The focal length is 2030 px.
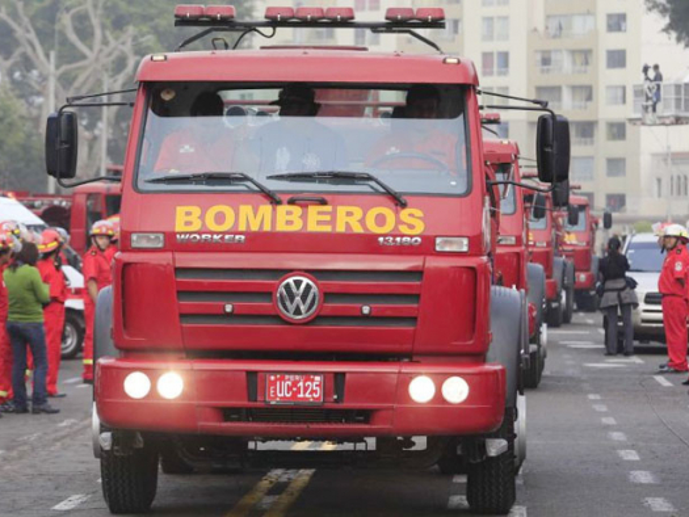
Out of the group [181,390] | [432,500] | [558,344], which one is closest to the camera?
[181,390]

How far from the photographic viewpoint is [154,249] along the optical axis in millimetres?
10754

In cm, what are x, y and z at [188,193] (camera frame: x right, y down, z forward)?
(-84, -35, 1085)

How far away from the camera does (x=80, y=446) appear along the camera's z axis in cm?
1624

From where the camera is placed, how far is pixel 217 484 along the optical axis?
1330cm

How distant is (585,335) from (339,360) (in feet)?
90.4

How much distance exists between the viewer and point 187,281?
10688 millimetres

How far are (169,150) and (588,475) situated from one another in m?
4.57

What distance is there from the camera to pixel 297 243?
10.7 metres

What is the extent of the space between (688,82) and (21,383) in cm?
5533

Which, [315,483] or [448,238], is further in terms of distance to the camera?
[315,483]

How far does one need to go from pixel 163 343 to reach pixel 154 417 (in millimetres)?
407

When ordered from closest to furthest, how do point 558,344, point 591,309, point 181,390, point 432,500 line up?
point 181,390
point 432,500
point 558,344
point 591,309

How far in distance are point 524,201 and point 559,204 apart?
7.14 ft

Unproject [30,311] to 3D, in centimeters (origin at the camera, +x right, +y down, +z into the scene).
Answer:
(-306, 52, 1978)

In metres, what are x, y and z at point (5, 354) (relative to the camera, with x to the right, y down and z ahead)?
(-3.36, 0.96, 20.06)

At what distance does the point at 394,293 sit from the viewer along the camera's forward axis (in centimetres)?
1063

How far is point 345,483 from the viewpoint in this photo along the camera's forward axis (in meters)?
13.5

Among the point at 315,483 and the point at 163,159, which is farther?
the point at 315,483

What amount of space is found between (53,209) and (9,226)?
31100 millimetres

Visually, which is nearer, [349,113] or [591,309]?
[349,113]

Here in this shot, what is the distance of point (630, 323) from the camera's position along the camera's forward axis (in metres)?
29.9

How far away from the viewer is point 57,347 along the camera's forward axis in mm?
21875
